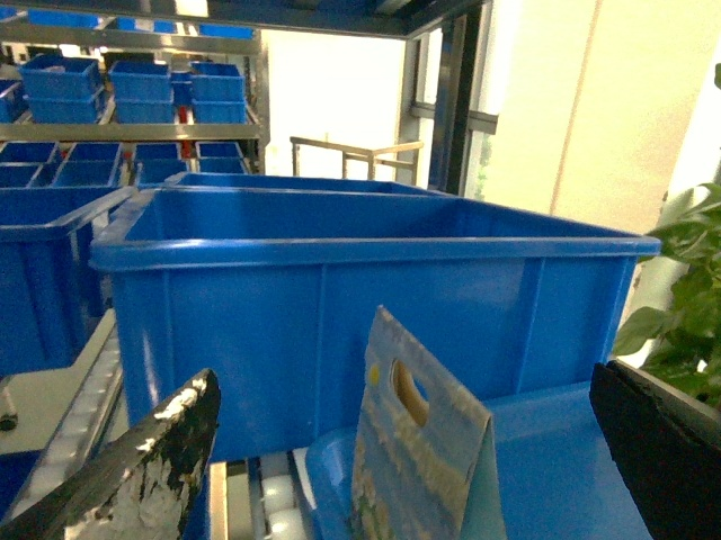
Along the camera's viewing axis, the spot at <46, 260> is 48.8 cm out.
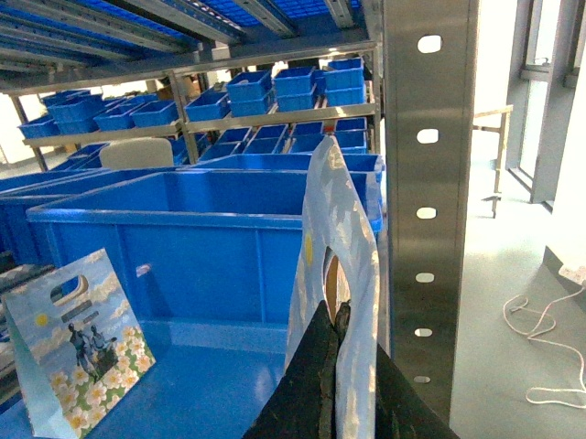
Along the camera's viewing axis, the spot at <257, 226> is 43.4 cm out.
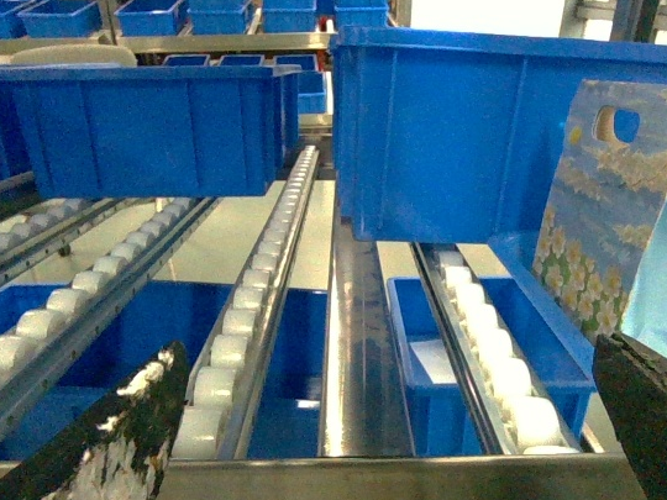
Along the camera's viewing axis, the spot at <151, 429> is 8.5 cm out.
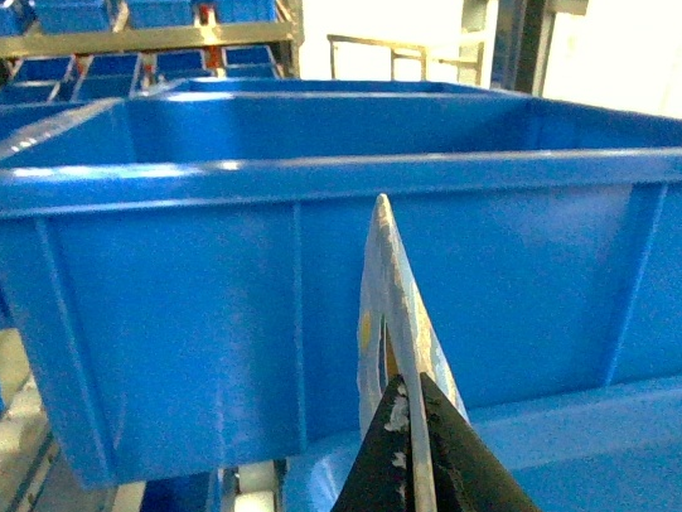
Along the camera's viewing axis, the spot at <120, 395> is 25.1 cm out.
